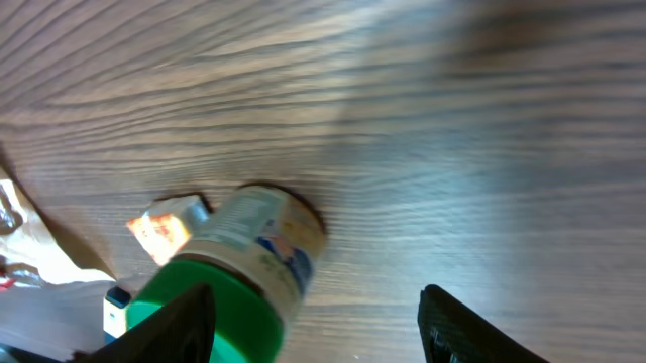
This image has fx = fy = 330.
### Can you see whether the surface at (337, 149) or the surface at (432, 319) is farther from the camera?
It's the surface at (337, 149).

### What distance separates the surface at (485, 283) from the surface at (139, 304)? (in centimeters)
Approximately 16.3 centimeters.

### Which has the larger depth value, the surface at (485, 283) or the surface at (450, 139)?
That would be the surface at (485, 283).

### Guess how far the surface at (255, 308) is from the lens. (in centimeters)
About 13.1 centimeters.

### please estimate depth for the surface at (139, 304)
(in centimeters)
I'd say 12.8 centimeters.

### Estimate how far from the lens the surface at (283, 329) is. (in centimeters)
Approximately 14.2 centimeters.

